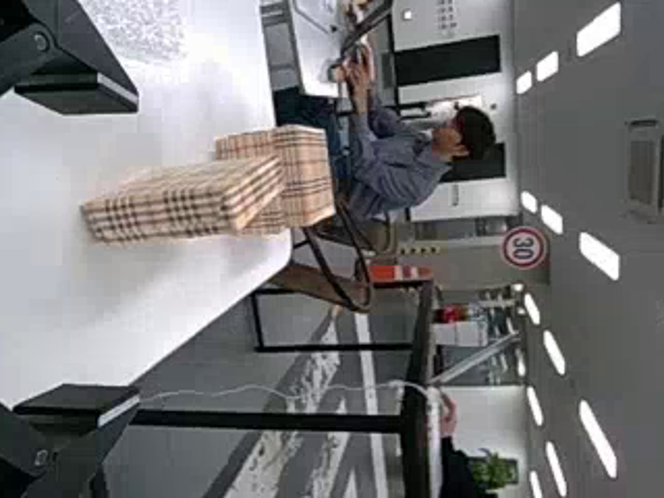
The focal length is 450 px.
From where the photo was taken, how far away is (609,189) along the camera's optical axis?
4375 millimetres

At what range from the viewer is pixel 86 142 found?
0.301 m

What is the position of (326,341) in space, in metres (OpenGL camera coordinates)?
(-0.040, -0.726, -3.552)

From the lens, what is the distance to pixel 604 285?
4.632 m

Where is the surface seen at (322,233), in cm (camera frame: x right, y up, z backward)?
(-4.3, 7.4, -213.6)

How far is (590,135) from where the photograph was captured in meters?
4.740

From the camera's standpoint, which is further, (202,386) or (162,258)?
(202,386)

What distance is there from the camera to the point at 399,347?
7.110 feet

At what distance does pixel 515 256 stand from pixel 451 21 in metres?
5.860

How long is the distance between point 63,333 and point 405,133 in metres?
1.934

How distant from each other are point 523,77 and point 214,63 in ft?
26.941

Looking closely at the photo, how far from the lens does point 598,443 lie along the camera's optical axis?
489.6 cm

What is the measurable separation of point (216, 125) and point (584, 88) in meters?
5.491

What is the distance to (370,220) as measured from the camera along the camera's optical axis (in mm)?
2170

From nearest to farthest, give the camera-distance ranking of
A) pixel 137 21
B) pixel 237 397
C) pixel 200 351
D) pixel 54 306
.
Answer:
pixel 54 306 → pixel 137 21 → pixel 200 351 → pixel 237 397

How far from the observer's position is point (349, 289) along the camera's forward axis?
1.632 metres

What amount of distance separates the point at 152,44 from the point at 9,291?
22.2 cm

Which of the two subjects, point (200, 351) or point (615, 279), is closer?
point (200, 351)

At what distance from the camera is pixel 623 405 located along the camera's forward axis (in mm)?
4315

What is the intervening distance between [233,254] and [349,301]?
2.984 ft

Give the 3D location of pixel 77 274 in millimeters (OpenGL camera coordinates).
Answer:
(-161, -16, -288)

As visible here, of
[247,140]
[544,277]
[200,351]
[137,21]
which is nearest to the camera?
[137,21]
